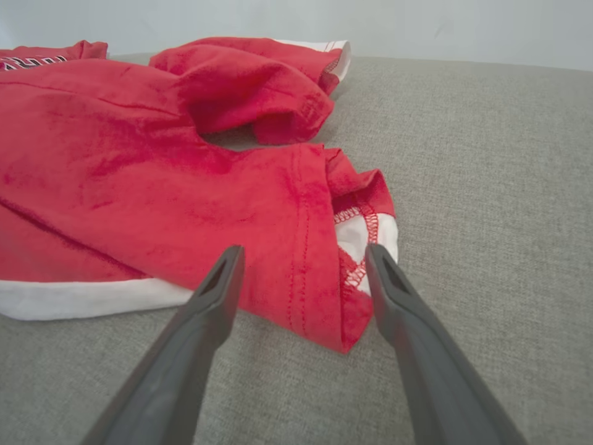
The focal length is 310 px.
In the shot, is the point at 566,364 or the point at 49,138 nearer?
the point at 566,364

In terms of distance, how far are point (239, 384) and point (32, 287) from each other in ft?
0.379

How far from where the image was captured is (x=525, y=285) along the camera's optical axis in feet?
0.369

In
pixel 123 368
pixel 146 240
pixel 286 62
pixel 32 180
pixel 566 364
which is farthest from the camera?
pixel 286 62

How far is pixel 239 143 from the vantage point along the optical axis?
8.30 inches

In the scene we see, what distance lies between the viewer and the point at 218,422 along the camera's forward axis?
4.05 inches

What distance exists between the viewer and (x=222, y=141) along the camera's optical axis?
214 mm

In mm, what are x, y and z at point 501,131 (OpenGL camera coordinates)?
(131, 59, -184)

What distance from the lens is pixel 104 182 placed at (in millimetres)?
172

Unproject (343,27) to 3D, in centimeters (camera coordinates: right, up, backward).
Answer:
(7.8, 31.5, -49.8)

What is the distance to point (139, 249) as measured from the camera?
5.70 inches

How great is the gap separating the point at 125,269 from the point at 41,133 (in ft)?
0.331

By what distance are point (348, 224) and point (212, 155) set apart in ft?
0.314

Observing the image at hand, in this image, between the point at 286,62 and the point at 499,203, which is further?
the point at 286,62

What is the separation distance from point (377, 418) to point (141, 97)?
0.650ft

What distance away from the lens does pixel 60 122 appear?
18.1cm

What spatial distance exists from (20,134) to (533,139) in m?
0.304

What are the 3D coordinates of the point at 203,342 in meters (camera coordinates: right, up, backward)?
(-0.023, -0.030, -0.074)

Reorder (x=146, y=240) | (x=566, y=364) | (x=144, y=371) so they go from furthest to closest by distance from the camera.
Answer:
(x=146, y=240) → (x=566, y=364) → (x=144, y=371)

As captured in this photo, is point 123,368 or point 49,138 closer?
point 123,368

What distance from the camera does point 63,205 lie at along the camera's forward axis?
0.543ft

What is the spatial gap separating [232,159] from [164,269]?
8.0cm

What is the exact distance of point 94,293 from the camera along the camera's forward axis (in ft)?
0.466
